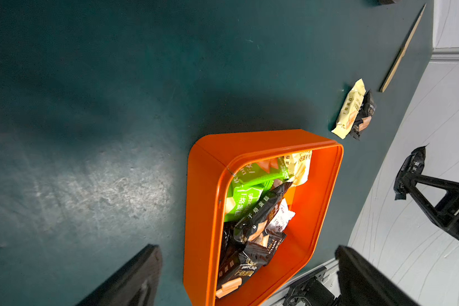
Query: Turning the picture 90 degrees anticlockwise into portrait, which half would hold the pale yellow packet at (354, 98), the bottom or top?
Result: top
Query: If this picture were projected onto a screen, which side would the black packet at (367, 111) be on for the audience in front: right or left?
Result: right
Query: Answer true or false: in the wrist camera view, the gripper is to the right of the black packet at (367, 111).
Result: false
